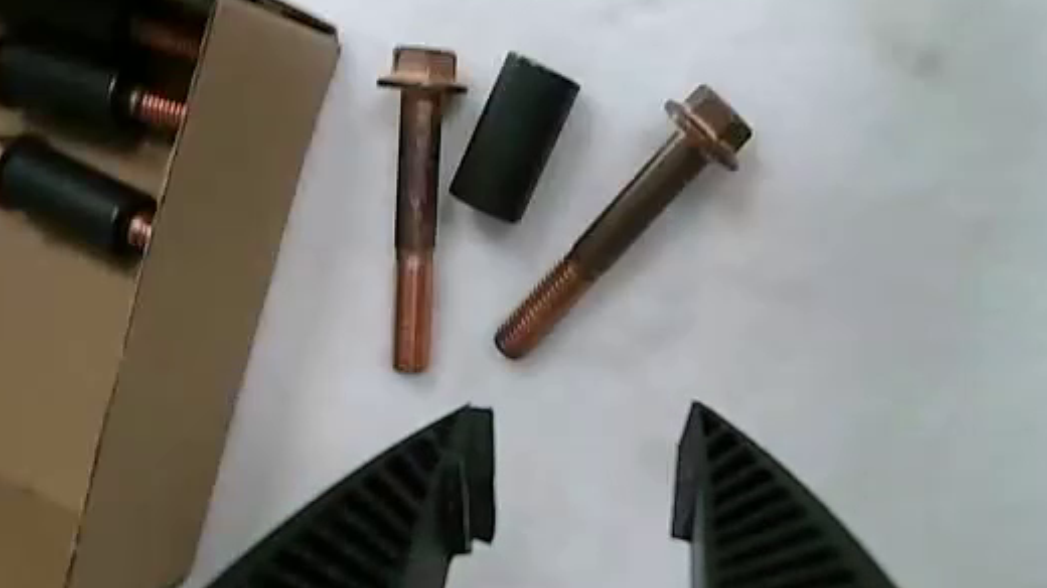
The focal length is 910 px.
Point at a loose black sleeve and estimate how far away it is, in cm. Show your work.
Location: (514, 135)
Opposite edges: (481, 210), (546, 67)
Size in the image = √((546 - 481)² + (210 - 67)²) = 157 px
Real size ≈ 3.6 cm
Depth = focal length × real size / size in the image = 910 × 3.6 / 157 = 20.9 cm
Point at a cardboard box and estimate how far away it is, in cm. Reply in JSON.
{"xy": [198, 331], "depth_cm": 21.8}
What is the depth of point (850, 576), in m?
0.095
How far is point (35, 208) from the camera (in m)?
0.245
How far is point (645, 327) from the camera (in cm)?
21.7
